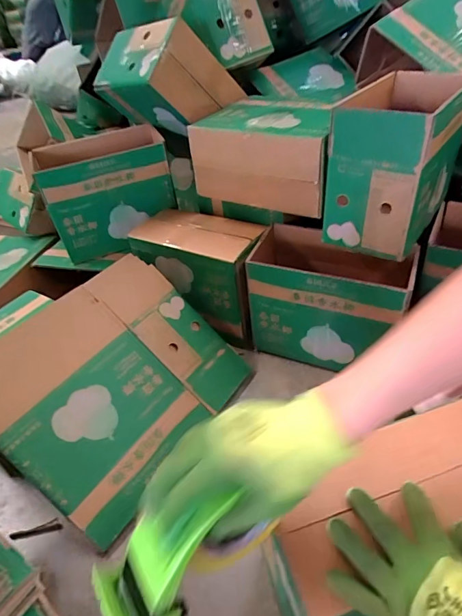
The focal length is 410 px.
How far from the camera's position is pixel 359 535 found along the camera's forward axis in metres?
0.357

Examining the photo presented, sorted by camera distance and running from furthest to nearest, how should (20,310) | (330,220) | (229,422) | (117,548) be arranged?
1. (20,310)
2. (330,220)
3. (117,548)
4. (229,422)

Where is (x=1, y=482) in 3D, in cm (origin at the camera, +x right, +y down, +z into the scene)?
(-37.2, 28.3, 67.2)

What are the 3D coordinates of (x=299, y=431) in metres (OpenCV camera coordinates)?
(0.050, 0.090, 0.301)

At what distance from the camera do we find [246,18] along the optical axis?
872mm

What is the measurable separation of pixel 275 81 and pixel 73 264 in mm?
622

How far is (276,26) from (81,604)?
4.172 feet

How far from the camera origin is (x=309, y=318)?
730 mm

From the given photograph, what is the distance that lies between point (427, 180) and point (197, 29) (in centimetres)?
51.7

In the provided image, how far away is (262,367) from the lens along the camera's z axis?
0.820 metres

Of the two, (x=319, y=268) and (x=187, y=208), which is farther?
(x=187, y=208)

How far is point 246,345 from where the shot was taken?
0.844 metres

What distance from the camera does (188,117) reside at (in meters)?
0.897

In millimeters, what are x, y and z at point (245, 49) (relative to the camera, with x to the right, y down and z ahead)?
(32, -560, 897)

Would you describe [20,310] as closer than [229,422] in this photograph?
No

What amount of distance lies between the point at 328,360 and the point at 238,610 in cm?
41.7

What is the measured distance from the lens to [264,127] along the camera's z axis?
69.9cm

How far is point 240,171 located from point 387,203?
0.268 metres

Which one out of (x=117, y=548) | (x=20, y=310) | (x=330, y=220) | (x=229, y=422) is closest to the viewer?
(x=229, y=422)

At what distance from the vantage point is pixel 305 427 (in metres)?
0.302

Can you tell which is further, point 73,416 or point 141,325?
point 141,325

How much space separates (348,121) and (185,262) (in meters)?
0.374

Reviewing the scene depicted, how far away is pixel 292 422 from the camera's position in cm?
30.4
